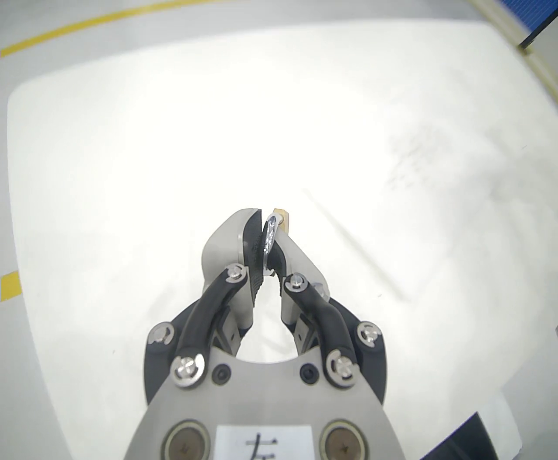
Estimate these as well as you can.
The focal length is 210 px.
**Tell me the distance from the viewpoint to point x=236, y=42.**
29.6 cm

**Point x=133, y=393 vs point x=463, y=332: is the first one nearer the camera?**
yes

**Say the depth of point x=342, y=143.**
27.5 cm

